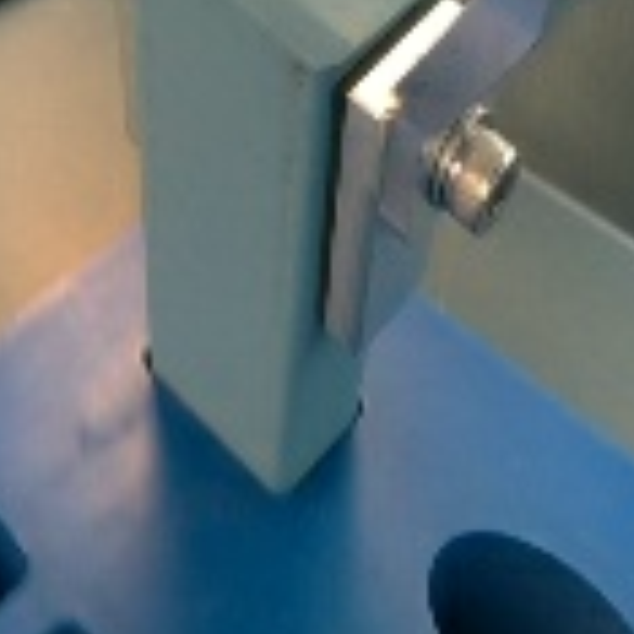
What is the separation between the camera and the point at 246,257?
13.5cm

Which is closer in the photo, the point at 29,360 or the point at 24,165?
the point at 29,360

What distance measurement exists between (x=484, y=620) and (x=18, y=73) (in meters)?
0.249

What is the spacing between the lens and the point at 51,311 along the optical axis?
187 millimetres

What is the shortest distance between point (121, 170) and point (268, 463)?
165 millimetres

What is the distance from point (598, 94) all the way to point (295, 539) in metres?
0.197

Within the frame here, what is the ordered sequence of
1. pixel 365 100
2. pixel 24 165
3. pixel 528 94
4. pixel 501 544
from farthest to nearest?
1. pixel 528 94
2. pixel 24 165
3. pixel 501 544
4. pixel 365 100

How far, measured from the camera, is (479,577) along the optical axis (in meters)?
0.174

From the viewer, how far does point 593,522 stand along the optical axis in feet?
0.567

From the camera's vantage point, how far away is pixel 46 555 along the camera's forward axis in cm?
15.3

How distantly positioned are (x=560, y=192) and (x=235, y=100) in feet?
0.736

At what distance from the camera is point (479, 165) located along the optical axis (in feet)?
0.359

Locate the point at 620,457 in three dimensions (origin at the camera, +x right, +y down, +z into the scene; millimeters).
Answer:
(63, 22, 183)

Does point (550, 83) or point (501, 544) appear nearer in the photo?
point (501, 544)

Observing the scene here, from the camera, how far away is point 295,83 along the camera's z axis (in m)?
0.110

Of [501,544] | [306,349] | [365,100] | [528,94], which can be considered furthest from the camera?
[528,94]

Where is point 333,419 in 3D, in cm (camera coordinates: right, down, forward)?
(0.3, 1.5, 16.9)

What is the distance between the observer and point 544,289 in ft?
0.952

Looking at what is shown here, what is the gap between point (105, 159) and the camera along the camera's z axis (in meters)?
0.307

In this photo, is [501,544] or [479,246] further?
[479,246]

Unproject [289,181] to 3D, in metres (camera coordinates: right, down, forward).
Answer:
(-0.004, -0.014, 0.119)

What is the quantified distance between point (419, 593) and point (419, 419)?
1.30 inches

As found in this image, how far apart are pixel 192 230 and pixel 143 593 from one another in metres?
0.051
